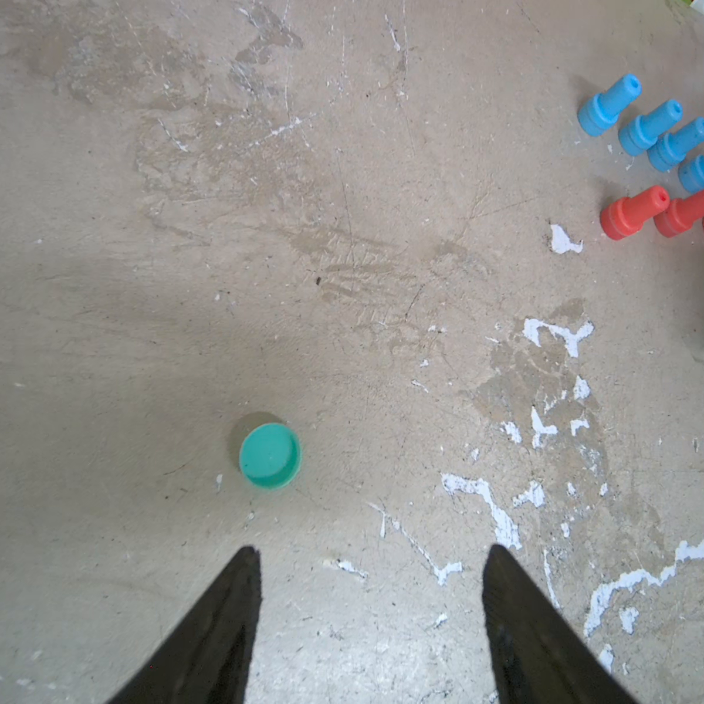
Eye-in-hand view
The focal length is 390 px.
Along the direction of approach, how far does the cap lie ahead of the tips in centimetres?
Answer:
7.3 centimetres
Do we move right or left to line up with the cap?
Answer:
left
